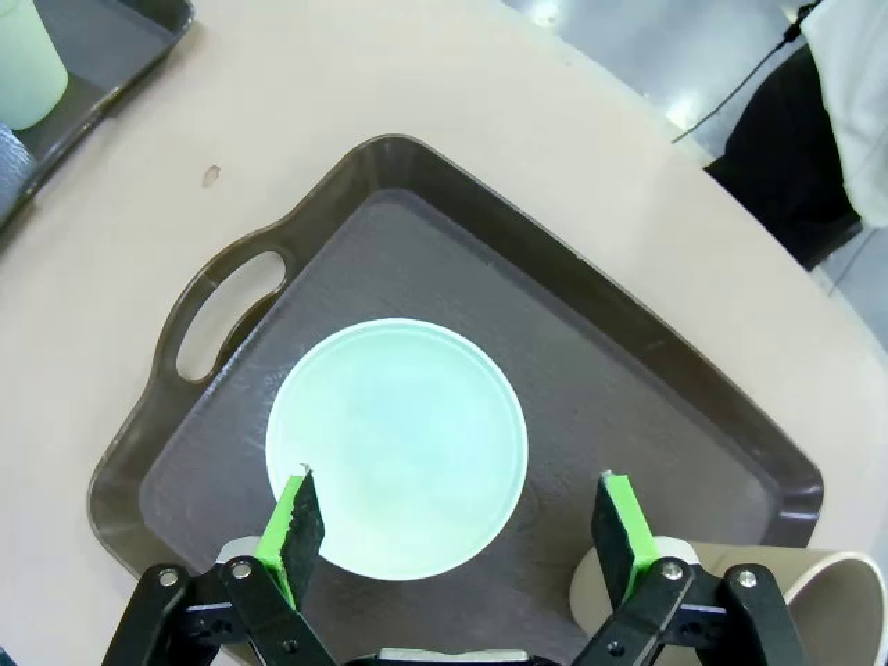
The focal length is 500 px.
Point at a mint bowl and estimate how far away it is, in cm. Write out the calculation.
Location: (398, 465)
Edges: (315, 346), (482, 548)
Size in the image = sqrt((482 - 315)^2 + (548 - 346)^2) = 262 px
True size ≈ 11.2 cm
Depth = focal length * true size / size in the image = 500 * 11.2 / 262 = 21.4 cm
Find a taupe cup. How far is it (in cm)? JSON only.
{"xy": [840, 611], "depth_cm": 13.6}
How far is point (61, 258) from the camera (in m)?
0.249
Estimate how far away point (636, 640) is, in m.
0.071
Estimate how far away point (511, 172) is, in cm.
30.3
